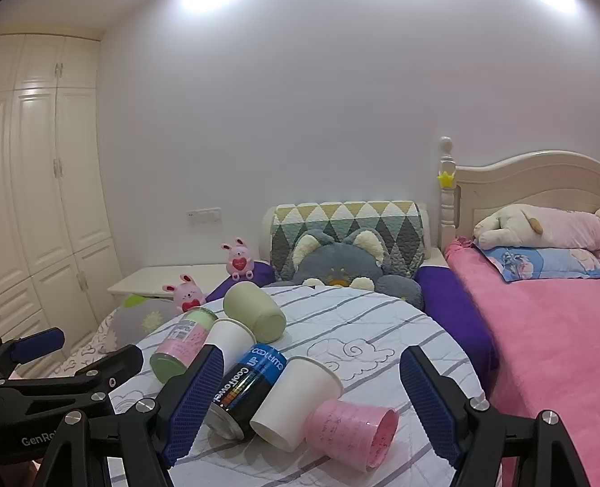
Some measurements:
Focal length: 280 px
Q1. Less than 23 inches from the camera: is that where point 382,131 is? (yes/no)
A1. No.

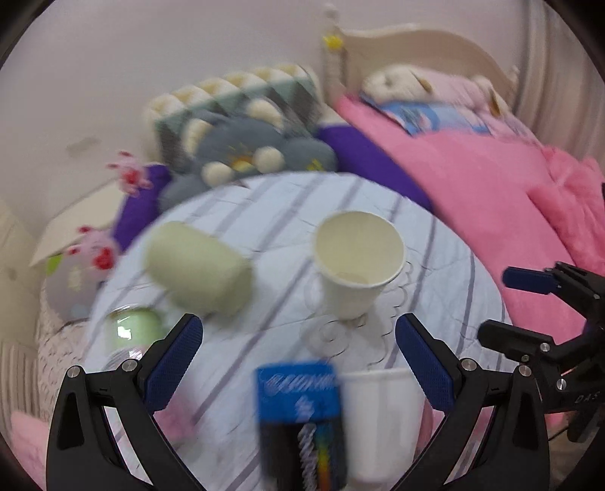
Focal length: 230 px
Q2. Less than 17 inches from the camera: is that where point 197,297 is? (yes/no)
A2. Yes.

